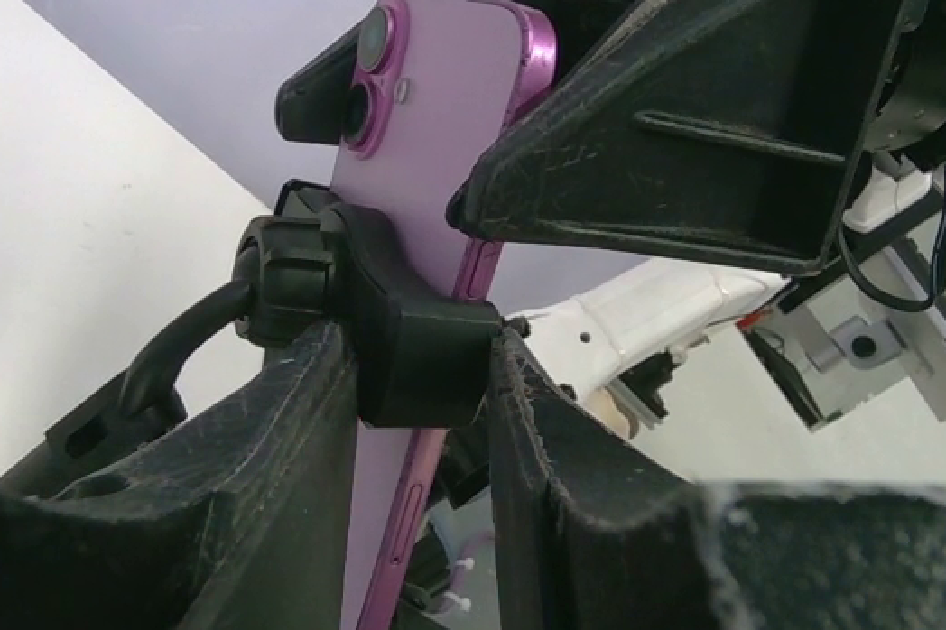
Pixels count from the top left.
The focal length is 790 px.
- whats the distance gripper tips -> the purple phone at (454, 51)
[1] 0.06 m
[2] 0.08 m
[3] 0.04 m
[4] 0.12 m
- 1
